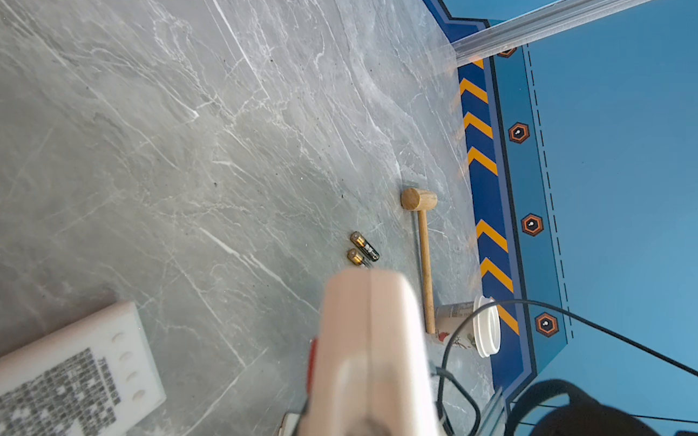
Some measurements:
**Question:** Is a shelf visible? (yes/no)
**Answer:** no

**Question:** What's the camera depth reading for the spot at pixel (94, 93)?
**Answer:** Roughly 18.0 cm from the viewpoint.

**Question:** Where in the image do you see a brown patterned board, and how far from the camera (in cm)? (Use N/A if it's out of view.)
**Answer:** N/A

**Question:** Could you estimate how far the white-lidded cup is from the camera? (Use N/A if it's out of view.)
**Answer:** Depth: 45.8 cm.

